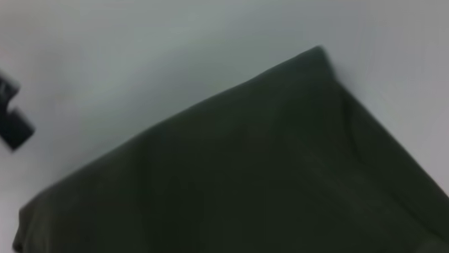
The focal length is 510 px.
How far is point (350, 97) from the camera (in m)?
0.36
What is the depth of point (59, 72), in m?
0.41
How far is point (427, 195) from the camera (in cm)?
32.3
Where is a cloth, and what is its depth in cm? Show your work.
Position in the image: (255, 213)
Opposite edges: (52, 185), (437, 185)
Size in pixels = 437 − 52 = 385 px
Physical size ≈ 24.6 cm
Distance from the camera = focal length × physical size / size in pixels = 510 × 24.6 / 385 = 32.6 cm
